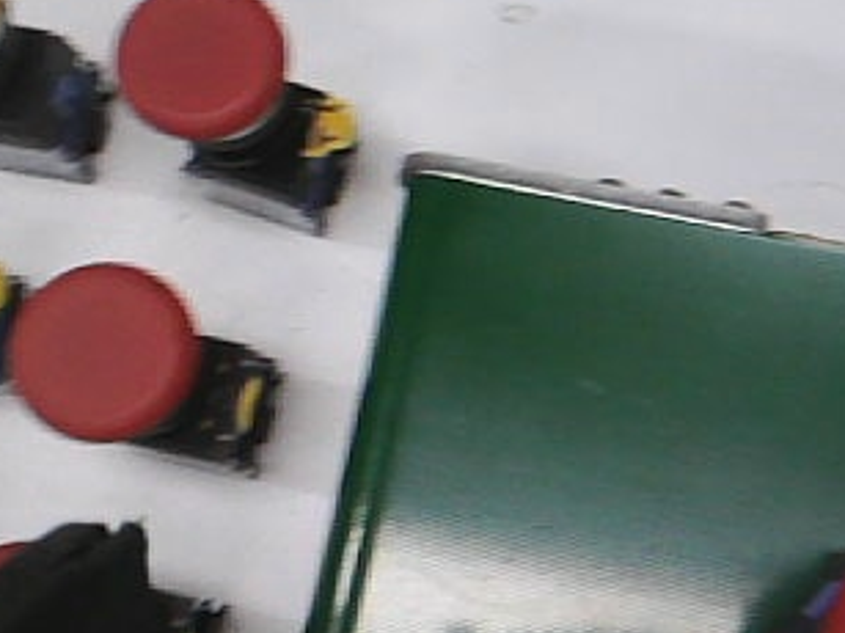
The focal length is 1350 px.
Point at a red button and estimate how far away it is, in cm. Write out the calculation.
Position in the image: (202, 45)
Edge pixels: (119, 60), (284, 60)
Size in the image = 284 - 119 = 165 px
Actual size: about 3.5 cm
Distance from the camera = focal length * actual size / size in the image = 1350 * 3.5 / 165 = 28.6 cm
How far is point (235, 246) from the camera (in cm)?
35.6
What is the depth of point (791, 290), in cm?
28.1
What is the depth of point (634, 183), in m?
0.360
